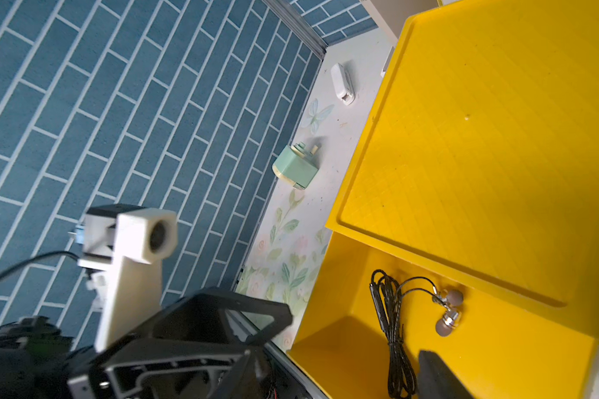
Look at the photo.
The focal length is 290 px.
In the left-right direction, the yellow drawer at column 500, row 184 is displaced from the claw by 9.9 centimeters to the right.
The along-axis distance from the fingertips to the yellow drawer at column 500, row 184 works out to 9.6 centimeters.
